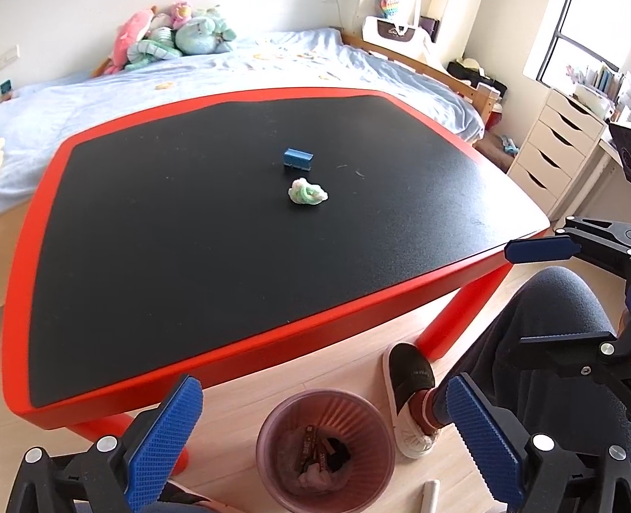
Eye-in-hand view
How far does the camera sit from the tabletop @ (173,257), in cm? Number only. 24.4
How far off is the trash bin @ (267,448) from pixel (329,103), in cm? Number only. 61.0
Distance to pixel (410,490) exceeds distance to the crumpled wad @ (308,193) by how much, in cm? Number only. 18.6
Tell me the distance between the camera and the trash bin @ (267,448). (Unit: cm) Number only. 39.6
